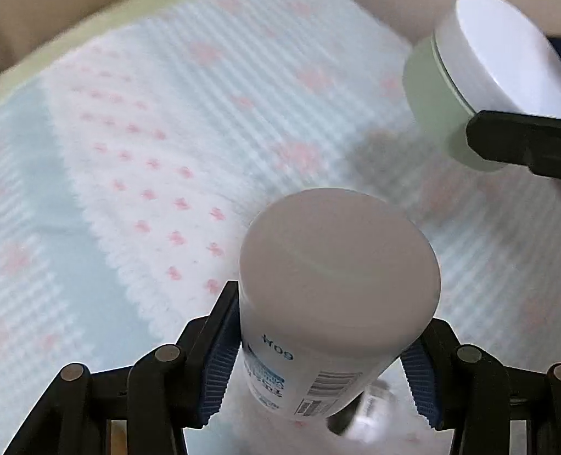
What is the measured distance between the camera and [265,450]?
260mm

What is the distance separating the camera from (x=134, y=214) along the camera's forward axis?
333 mm

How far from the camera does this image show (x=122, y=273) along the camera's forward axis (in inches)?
12.27

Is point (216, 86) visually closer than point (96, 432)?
No

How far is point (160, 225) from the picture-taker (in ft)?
1.081

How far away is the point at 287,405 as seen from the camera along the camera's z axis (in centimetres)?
11.7

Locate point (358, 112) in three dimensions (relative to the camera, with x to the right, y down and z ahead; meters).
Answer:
(0.091, -0.138, 0.383)

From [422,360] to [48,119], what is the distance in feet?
1.629

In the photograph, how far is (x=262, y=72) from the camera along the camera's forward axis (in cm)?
40.0

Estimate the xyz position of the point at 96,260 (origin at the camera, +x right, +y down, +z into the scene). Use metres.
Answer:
(-0.191, 0.036, 0.315)

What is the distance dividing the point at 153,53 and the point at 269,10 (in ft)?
0.618

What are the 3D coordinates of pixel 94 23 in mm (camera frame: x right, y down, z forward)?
(-330, -336, 439)

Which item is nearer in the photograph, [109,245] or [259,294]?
[259,294]

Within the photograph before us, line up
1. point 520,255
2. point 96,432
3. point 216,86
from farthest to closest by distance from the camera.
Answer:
point 216,86, point 520,255, point 96,432

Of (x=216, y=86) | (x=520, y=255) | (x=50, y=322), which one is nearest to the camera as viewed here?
(x=50, y=322)

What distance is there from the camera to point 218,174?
13.77 inches

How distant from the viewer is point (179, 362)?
7.9 centimetres

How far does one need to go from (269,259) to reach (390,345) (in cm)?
3.6

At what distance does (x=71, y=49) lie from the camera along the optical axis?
16.28 inches

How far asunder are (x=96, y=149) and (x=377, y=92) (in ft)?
1.167

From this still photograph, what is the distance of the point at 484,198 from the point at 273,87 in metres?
0.289

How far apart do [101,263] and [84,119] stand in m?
0.196

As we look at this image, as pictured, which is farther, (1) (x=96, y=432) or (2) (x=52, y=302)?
(2) (x=52, y=302)
